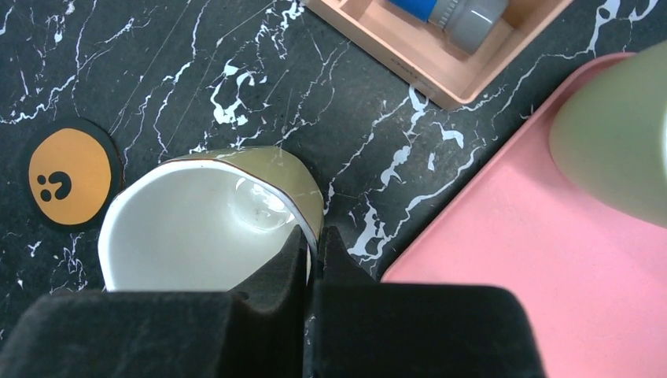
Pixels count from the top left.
* **point (316,238) camera distance:** 12 cm.
* **measured depth of point (213,147):** 24 cm.
* **direct distance point (97,34)–the olive cup @ (613,142):** 31 cm.
* **the pink tray @ (503,260) distance from viewpoint:** 22 cm.
* **nearer of point (79,254) and the olive cup @ (613,142):** The olive cup @ (613,142).
* **point (97,34) camera depth:** 24 cm.
